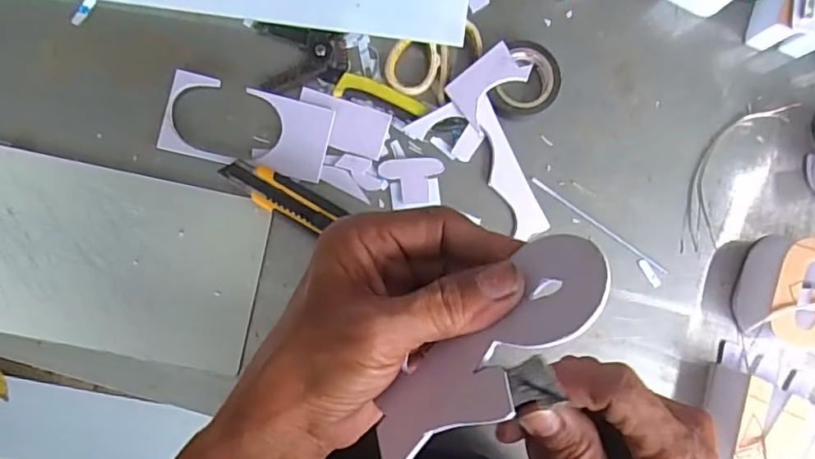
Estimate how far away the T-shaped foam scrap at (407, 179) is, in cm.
44.6
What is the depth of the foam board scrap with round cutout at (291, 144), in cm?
43.9
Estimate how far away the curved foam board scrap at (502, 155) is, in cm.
44.3
